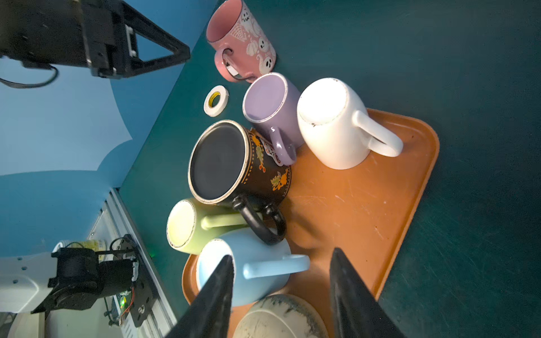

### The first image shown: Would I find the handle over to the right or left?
right

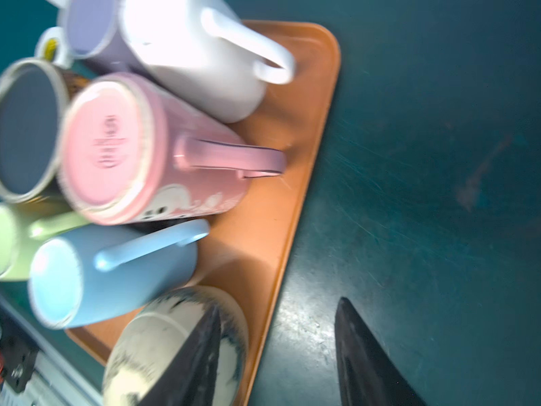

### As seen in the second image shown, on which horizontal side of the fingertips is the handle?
left

